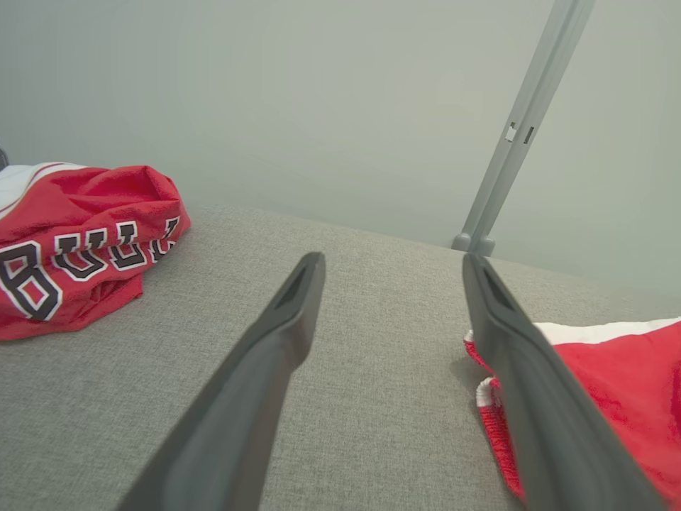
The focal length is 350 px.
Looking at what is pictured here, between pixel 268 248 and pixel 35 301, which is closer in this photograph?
pixel 35 301

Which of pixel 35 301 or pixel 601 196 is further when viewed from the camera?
pixel 601 196

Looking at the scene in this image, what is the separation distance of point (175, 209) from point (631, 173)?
0.819 metres

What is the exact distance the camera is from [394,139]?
0.613m

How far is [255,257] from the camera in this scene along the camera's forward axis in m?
0.334

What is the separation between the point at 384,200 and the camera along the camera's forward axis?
0.673 metres

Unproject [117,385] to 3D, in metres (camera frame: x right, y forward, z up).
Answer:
(-0.129, 0.215, -0.076)

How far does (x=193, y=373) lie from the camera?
0.752ft

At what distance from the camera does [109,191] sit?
9.98 inches

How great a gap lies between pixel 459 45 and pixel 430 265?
397 mm

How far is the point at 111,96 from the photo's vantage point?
1.919 feet

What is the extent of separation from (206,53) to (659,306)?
0.754 metres

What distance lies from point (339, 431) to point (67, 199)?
0.217 m

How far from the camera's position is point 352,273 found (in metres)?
0.344

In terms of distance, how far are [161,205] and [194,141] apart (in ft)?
1.403

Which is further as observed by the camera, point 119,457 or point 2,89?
point 2,89

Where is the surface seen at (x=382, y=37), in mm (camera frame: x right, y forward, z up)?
(67, 531, 348)

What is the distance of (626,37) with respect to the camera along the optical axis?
51.4 cm

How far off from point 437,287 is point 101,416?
279mm

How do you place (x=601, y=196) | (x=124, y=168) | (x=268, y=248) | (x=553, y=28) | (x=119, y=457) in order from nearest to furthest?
(x=119, y=457)
(x=124, y=168)
(x=268, y=248)
(x=553, y=28)
(x=601, y=196)

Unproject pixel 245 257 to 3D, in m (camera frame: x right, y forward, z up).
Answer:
(-0.087, 0.331, -0.001)

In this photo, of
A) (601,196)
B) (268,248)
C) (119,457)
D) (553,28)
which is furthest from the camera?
(601,196)

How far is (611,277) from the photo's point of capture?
762mm
